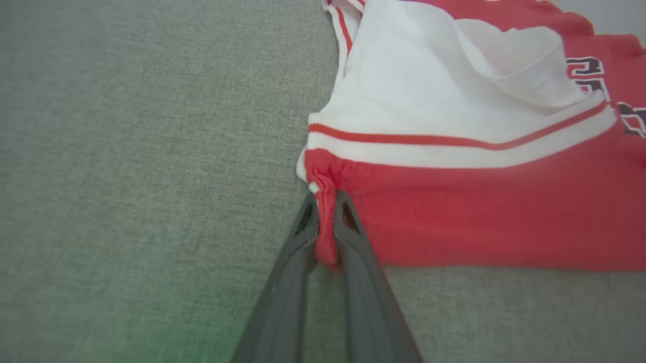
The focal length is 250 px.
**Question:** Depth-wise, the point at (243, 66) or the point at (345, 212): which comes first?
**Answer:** That's the point at (345, 212).

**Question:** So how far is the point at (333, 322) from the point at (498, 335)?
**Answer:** Looks like 68 millimeters.

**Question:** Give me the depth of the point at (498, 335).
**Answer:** I'd say 94 millimeters.

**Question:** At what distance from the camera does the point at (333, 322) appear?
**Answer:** It's about 88 millimeters away.

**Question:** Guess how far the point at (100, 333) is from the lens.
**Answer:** I'd say 77 millimeters.

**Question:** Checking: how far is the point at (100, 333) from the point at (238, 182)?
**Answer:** About 70 millimeters.

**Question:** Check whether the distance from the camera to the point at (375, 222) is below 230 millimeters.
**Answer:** Yes.

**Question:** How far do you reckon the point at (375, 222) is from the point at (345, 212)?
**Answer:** My estimate is 16 millimeters.

